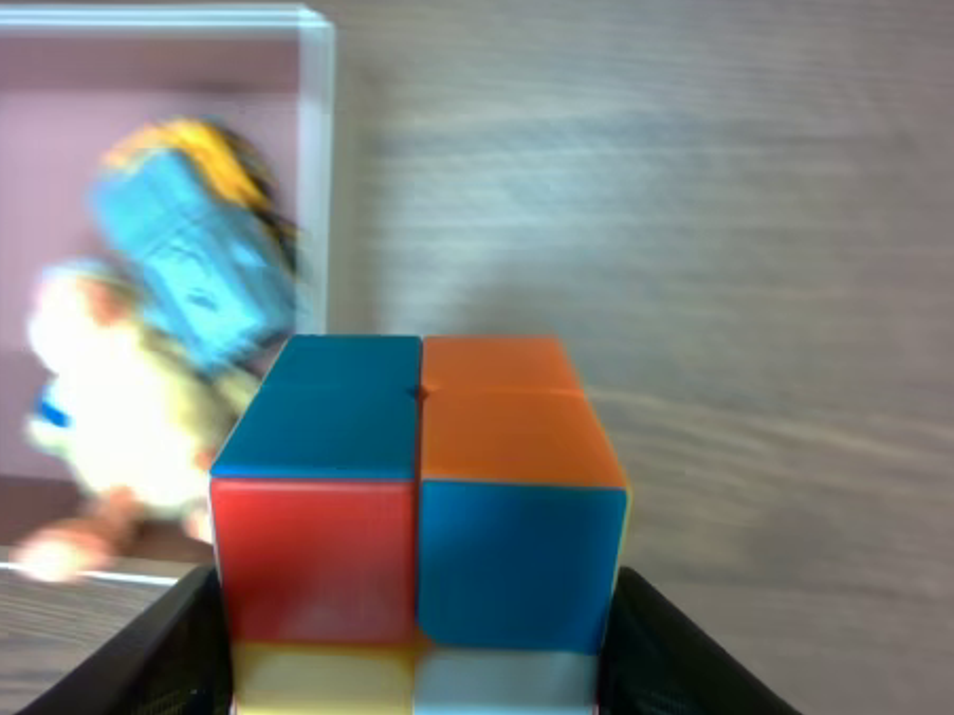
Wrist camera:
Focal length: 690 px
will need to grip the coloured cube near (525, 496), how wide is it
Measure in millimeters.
25 millimeters
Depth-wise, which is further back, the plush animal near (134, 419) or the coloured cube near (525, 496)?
the plush animal
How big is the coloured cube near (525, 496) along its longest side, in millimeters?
36 millimeters
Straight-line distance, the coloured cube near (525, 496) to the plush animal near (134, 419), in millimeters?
216 millimeters
